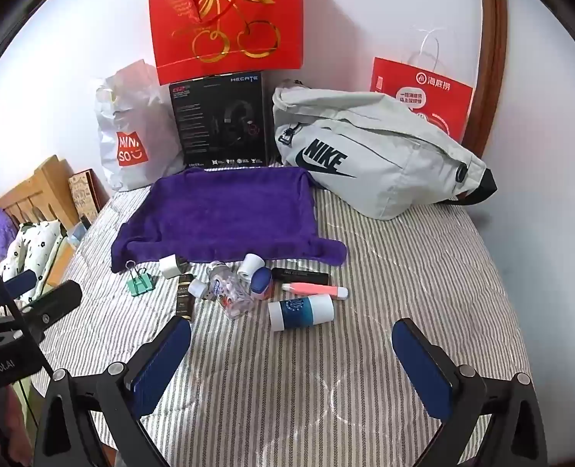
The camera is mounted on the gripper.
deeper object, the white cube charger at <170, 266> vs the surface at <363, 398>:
the white cube charger at <170, 266>
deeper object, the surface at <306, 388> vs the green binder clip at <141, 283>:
the green binder clip at <141, 283>
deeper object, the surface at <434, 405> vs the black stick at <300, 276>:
the black stick at <300, 276>
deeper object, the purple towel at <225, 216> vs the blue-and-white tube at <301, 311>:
the purple towel
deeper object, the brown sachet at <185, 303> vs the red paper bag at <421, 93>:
the red paper bag
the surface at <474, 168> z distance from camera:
12.2 in
